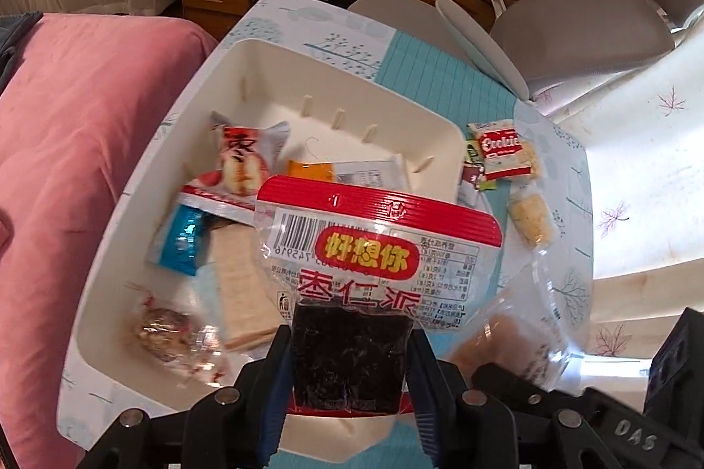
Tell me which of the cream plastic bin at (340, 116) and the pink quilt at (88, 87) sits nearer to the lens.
The cream plastic bin.
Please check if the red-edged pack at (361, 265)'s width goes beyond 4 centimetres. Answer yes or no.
Yes.
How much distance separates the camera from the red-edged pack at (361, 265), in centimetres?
10 centimetres.
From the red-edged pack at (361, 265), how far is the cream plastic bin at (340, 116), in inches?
11 inches.
